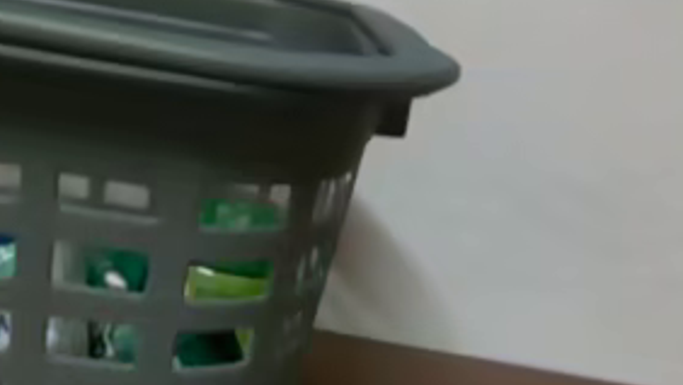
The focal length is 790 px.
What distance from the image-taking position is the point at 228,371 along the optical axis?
235mm

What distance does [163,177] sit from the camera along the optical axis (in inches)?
7.92

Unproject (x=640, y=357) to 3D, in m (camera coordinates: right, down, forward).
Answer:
(0.245, 0.134, 0.670)

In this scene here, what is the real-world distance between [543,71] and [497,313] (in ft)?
0.664

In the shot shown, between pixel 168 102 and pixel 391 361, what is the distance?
0.485m

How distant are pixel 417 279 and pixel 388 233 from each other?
0.152 ft

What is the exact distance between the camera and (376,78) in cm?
18.9

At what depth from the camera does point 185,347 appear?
240mm

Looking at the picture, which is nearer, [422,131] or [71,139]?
[71,139]

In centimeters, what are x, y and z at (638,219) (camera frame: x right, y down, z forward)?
(23.4, 2.0, 63.6)

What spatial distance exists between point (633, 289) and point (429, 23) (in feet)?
0.892

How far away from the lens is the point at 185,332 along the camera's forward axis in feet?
0.782

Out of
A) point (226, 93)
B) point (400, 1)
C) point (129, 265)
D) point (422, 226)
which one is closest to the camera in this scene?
point (226, 93)

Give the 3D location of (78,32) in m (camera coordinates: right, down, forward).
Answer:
(-0.059, -0.036, 0.173)

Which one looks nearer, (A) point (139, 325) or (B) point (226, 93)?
(B) point (226, 93)

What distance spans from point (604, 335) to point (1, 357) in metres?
0.547

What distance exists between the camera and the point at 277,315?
23.6 centimetres

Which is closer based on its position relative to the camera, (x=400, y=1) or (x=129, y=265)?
(x=129, y=265)

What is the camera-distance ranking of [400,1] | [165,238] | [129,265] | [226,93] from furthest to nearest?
[400,1] > [129,265] > [165,238] > [226,93]

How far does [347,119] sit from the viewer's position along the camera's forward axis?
20.5 centimetres

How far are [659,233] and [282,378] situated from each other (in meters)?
0.465

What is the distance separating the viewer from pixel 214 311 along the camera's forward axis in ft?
0.733

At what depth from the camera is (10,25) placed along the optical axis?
0.171 m
